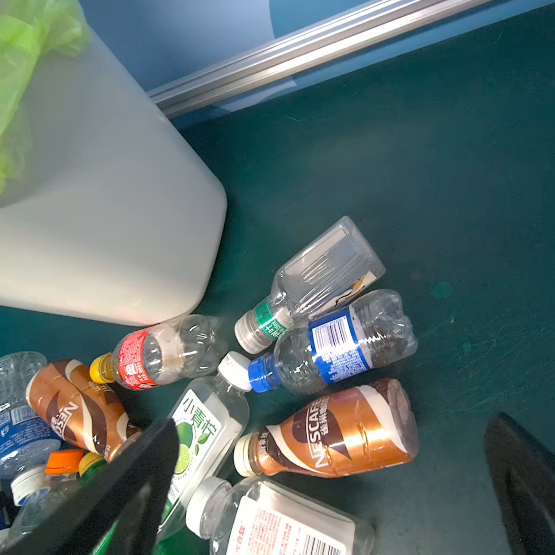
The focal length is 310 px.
Q: If the screen darkens row by row starting at the top, which of the blue-capped bottle seen at 361,338 or the brown bottle seen at 352,432 goes dark first?
A: The blue-capped bottle
Q: Would the centre of the photo get closer to the blue-capped bottle seen at 361,338 if the blue-capped bottle seen at 361,338 were nudged slightly leftward?
A: Yes
